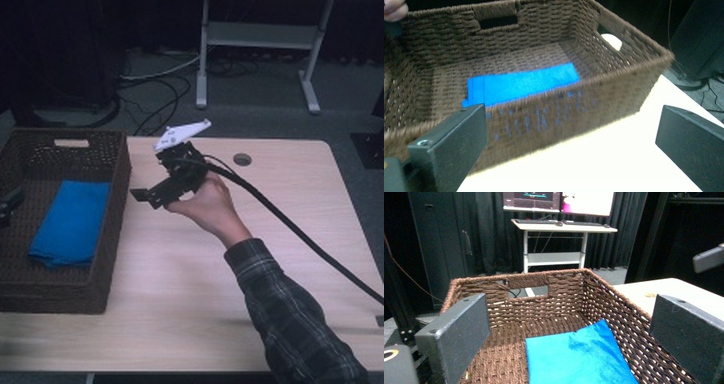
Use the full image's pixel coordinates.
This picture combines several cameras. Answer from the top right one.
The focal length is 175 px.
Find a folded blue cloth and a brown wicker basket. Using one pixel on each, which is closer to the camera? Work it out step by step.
Folded blue cloth: at (522, 85), depth ≈ 33.3 cm
Brown wicker basket: at (623, 75), depth ≈ 21.1 cm
Compare the depths: 21.1 < 33.3
Closer to the camera: brown wicker basket
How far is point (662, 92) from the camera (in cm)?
36.4
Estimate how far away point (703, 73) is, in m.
1.32
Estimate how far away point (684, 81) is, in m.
1.46
